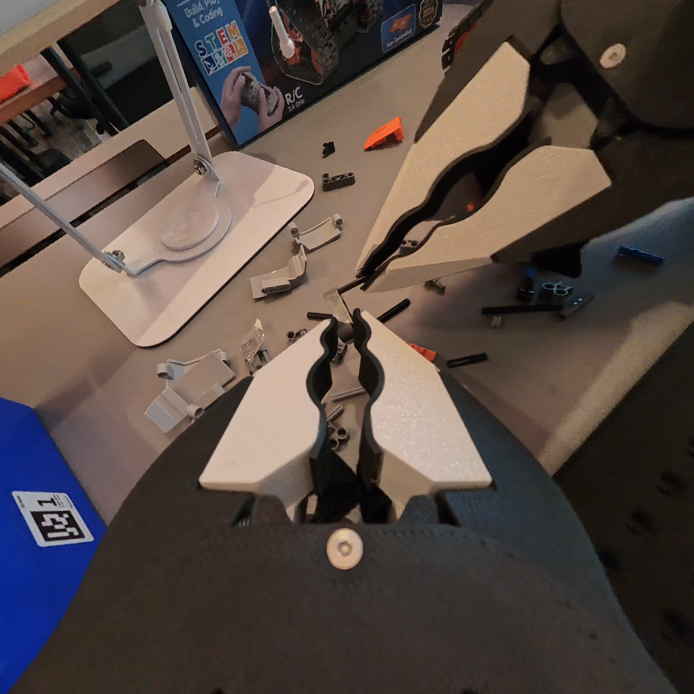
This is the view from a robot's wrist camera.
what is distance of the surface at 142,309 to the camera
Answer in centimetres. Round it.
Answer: 26
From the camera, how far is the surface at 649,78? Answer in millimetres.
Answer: 84
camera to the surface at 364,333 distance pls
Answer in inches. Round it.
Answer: 5
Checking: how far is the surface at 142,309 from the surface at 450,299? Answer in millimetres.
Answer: 261
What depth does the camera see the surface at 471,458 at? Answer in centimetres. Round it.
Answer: 7
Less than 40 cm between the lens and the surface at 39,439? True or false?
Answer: True
